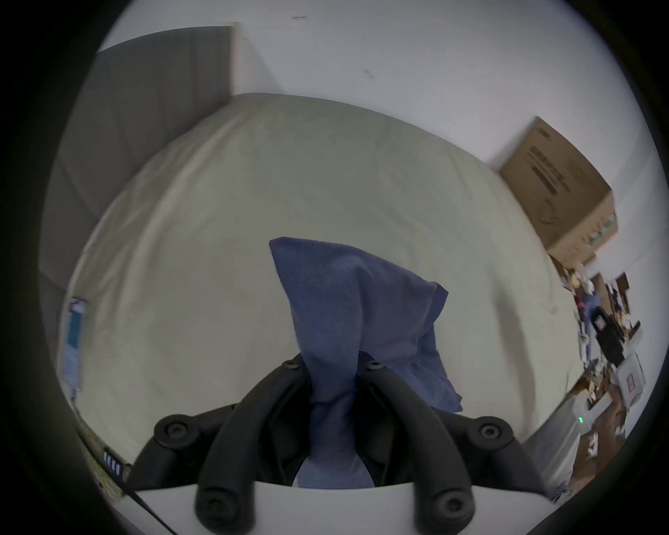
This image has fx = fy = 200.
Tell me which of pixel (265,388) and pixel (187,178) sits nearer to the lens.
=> Pixel (265,388).
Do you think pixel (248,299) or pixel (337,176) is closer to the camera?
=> Pixel (248,299).
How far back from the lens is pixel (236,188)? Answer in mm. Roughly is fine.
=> Roughly 304 mm.
